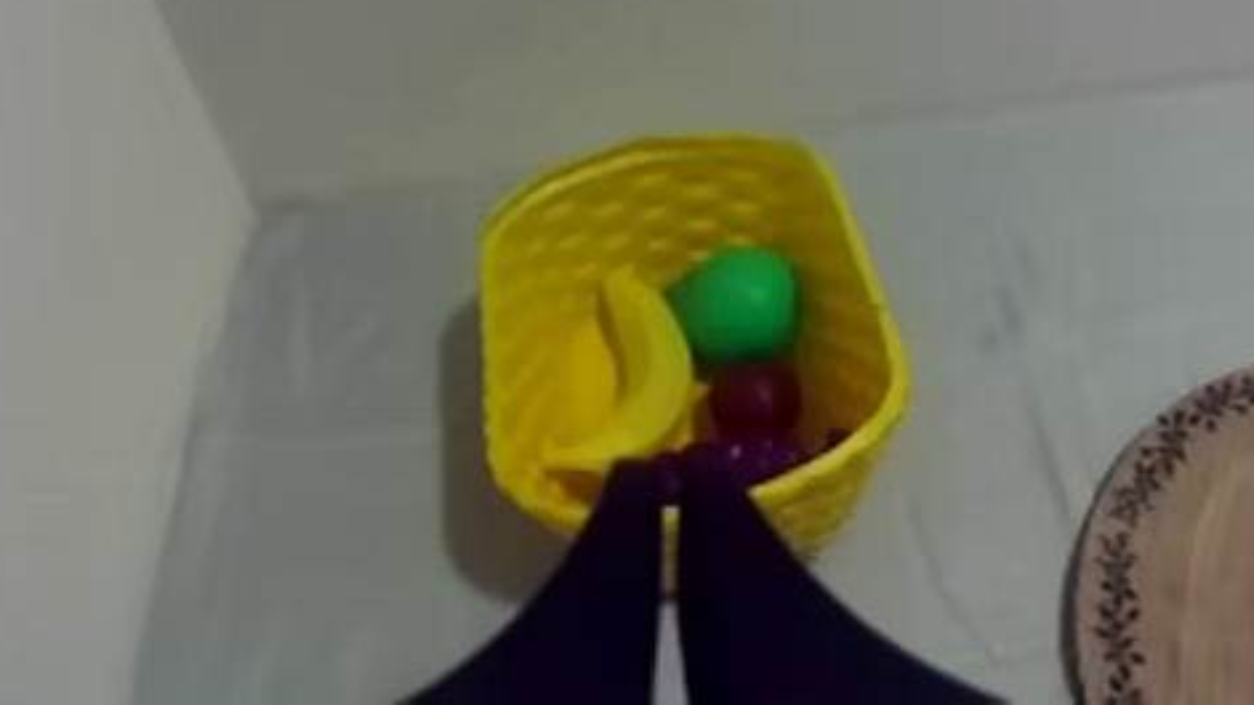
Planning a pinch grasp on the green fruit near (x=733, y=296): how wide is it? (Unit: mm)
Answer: 67
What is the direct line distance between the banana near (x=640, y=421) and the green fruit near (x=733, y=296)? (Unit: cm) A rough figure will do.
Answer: 8
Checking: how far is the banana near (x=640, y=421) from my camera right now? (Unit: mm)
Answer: 530
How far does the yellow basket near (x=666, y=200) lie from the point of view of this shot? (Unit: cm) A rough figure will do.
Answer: 59
